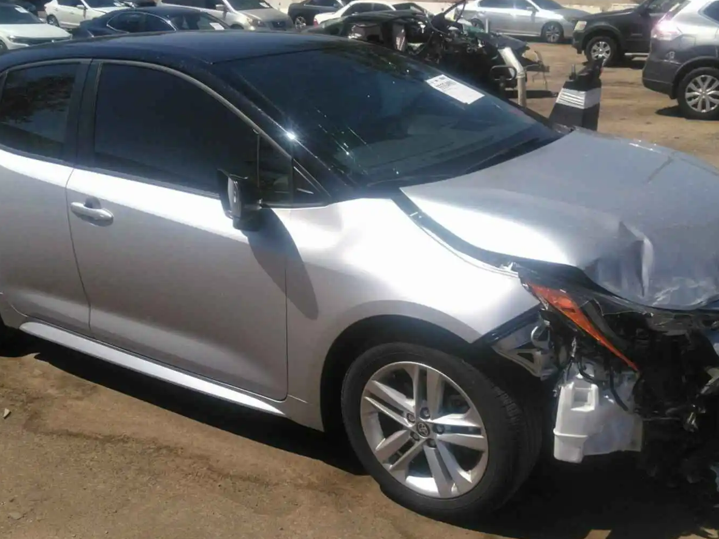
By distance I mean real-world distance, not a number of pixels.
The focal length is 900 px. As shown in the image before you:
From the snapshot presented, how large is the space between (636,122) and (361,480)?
965cm

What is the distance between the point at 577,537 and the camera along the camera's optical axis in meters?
3.25

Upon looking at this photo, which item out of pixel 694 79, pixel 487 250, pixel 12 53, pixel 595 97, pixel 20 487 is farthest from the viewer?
pixel 694 79

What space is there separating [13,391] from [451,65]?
8869 millimetres

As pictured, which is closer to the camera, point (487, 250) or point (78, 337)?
point (487, 250)

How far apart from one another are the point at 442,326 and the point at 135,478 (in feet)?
5.29

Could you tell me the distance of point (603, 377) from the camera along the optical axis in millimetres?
2938

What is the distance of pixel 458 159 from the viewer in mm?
3798

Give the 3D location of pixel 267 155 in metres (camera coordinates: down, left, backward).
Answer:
(-0.45, 0.36, -3.59)

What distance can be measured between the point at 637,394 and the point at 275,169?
1.62 metres

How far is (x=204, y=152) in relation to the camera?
3.79 meters

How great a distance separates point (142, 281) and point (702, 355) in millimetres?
2311

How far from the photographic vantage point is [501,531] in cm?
331

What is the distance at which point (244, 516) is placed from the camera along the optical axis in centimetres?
351

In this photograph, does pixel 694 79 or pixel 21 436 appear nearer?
pixel 21 436

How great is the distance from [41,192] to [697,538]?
3.22m

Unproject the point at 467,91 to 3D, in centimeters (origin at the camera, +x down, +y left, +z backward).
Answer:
(-89, -54, -447)

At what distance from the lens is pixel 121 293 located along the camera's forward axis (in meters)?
4.04

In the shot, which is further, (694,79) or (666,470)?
(694,79)

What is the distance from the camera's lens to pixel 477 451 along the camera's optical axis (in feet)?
10.5

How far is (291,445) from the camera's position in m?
4.03

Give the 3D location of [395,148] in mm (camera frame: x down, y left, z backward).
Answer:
(-503, -151, -3755)

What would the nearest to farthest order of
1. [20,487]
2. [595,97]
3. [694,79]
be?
[20,487], [595,97], [694,79]
